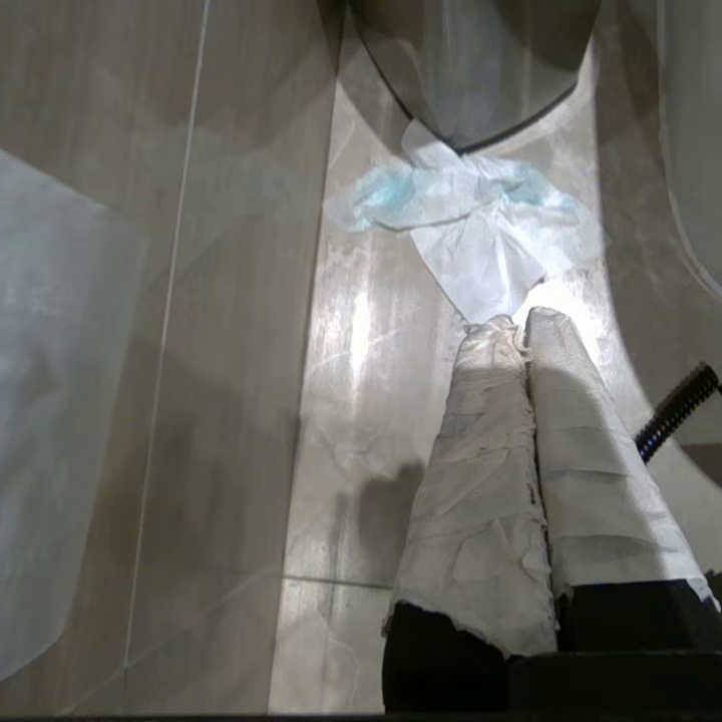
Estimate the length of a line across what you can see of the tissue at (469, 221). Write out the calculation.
Actual size ≈ 14.0 cm
Endpoints: (431, 272), (515, 160)
Apparent size = √((515 − 431)² + (272 − 160)²) = 140 px
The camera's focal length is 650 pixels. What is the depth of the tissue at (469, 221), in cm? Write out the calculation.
Depth = focal length × actual size ÷ apparent size = 650 × 14.0 ÷ 140 = 65.0 cm
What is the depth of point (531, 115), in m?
0.641
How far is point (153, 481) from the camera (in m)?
0.379
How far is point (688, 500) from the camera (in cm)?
63.6
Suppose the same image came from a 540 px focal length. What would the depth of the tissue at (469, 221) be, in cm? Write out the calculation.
Depth = focal length × actual size ÷ apparent size = 540 × 14.0 ÷ 140 = 54.0 cm
